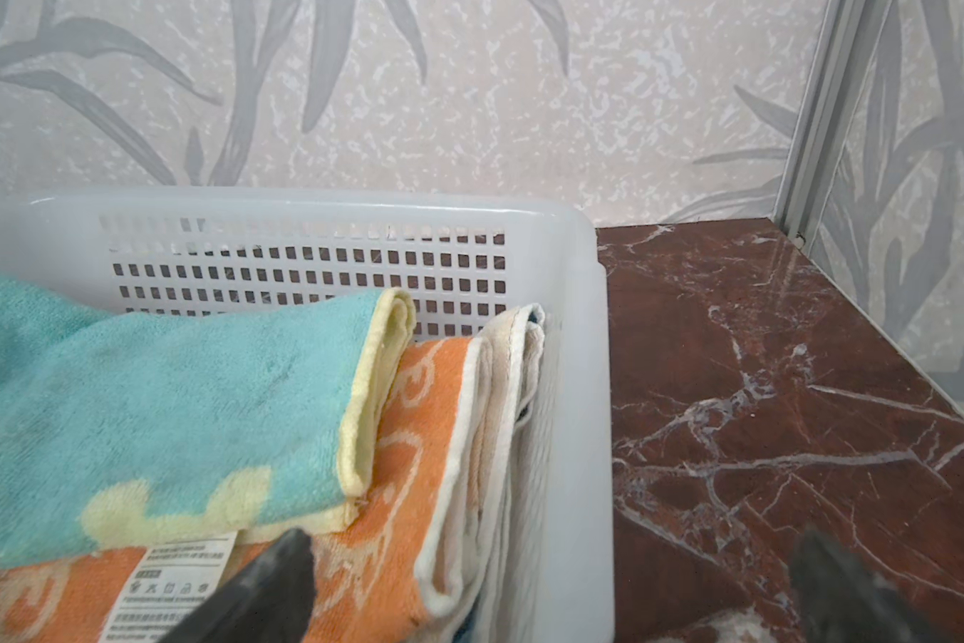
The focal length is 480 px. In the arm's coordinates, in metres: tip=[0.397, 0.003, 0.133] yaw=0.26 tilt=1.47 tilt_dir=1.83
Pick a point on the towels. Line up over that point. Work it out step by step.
Towels: pixel (125, 409)
Going straight down, the gripper lands at: (545, 625)
Error right in the picture ≈ -0.184 m
Error up in the picture ≈ 0.098 m
Picture right, in the arm's axes = (cos(yaw), sin(yaw)) = (cos(0.26), sin(0.26)) = (0.966, 0.257)
Picture up, in the arm's axes = (-sin(yaw), cos(yaw)) = (-0.257, 0.966)
Move = error right × picture right + error up × picture up = -0.184 × (0.966, 0.257) + 0.098 × (-0.257, 0.966) = (-0.203, 0.047) m
New position = tip + move = (0.397, 0.003) + (-0.203, 0.047) = (0.194, 0.050) m
Distance to move = √((-0.203)² + 0.047²) = 0.208 m
Already lined up (within 0.02 m)? 0.208 ≥ 0.02, so no
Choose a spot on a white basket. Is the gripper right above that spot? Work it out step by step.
White basket: pixel (570, 409)
Going straight down, the gripper lands at: (545, 625)
Error right in the picture ≈ 0.009 m
Error up in the picture ≈ 0.058 m
Picture right, in the arm's axes = (cos(yaw), sin(yaw)) = (cos(0.26), sin(0.26)) = (0.966, 0.257)
Picture up, in the arm's axes = (-sin(yaw), cos(yaw)) = (-0.257, 0.966)
Move = error right × picture right + error up × picture up = 0.009 × (0.966, 0.257) + 0.058 × (-0.257, 0.966) = (-0.006, 0.058) m
New position = tip + move = (0.397, 0.003) + (-0.006, 0.058) = (0.391, 0.061) m
Distance to move = √((-0.006)² + 0.058²) = 0.058 m
Lined up (within 0.02 m)? 0.058 ≥ 0.02, so no
